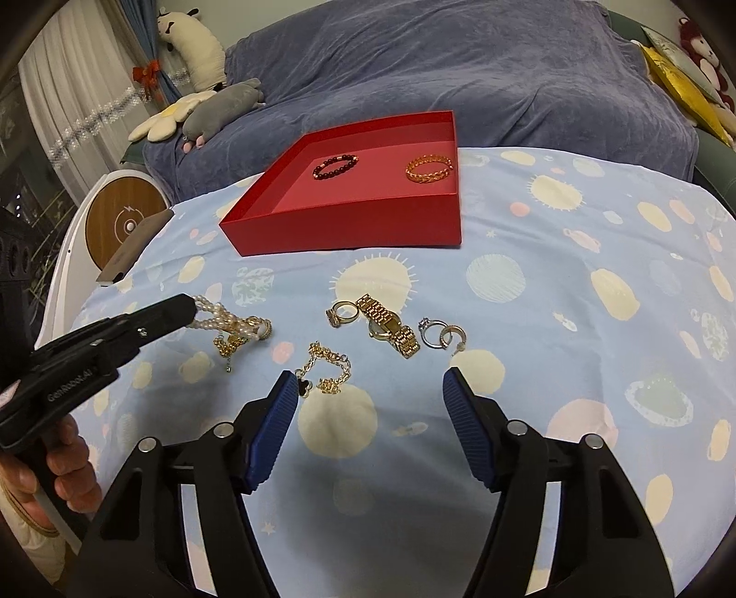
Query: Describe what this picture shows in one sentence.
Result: A gripper with two blue-padded fingers faces a light blue patterned cloth with rings, a gold watch and bracelets on it, in front of an open red box holding two more bracelets, while a hand holds another black device at the left.
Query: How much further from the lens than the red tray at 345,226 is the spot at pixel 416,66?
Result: about 55.1 cm
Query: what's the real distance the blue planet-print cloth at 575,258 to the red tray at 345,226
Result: about 19.6 cm
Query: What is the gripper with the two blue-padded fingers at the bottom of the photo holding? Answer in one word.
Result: Nothing
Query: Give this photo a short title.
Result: Jewelry and a red box
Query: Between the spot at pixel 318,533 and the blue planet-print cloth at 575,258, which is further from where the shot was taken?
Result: the blue planet-print cloth at 575,258
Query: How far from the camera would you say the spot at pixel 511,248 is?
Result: about 21.1 cm
